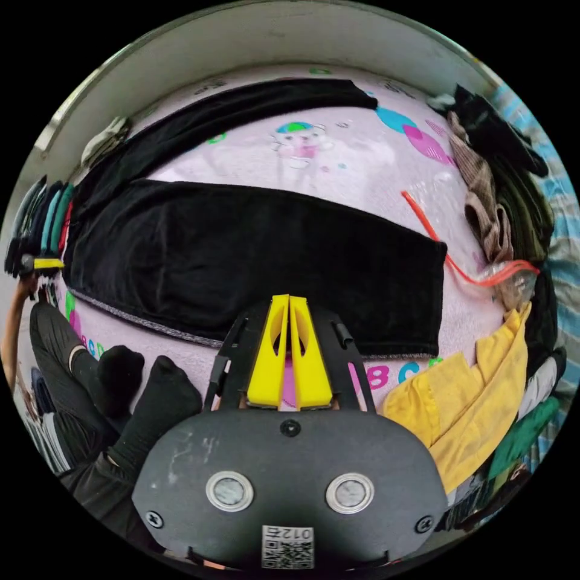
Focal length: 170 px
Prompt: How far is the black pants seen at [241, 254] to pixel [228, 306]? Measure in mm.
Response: 85 millimeters.

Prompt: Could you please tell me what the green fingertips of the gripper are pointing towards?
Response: The fingertips are yellow, not green; they point towards the black pants.

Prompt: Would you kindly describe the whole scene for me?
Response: A gripper with yellow fingertips is held over a pale pink surface printed with cartoons and colourful letters, where a pair of black pants is laid out. Other clothes are piled around the edges, including a yellow garment on the right, along with a clear plastic bag with a red-orange strip. A person's feet in dark socks can be seen at the lower left.

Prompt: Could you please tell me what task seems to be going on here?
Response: Folding and sorting clothes

